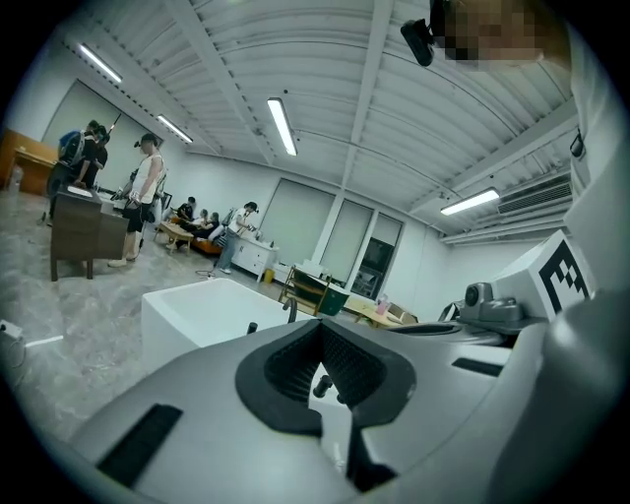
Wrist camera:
Comparing how far the spot at pixel x=447, y=201 and the spot at pixel x=240, y=194 are from the camera, the nearer is the spot at pixel x=447, y=201.
Of the spot at pixel x=220, y=314 and the spot at pixel x=247, y=284, the one in front from the camera's view is the spot at pixel x=220, y=314.
Between the spot at pixel x=426, y=203 and the spot at pixel x=325, y=267, the more distant from the lens is the spot at pixel x=325, y=267.
Along the camera's viewing axis, the spot at pixel x=328, y=151 is two hundred forty-two centimetres out.
A string stretched from the spot at pixel x=325, y=267 to the spot at pixel x=328, y=151 would measure two hundred forty-five centimetres.
From the spot at pixel x=426, y=203 to the spot at pixel x=240, y=194 it is four hundred twenty-seven centimetres.
Going straight from the spot at pixel x=447, y=201 to the spot at pixel x=220, y=314 covers three hundred seventy-five centimetres.
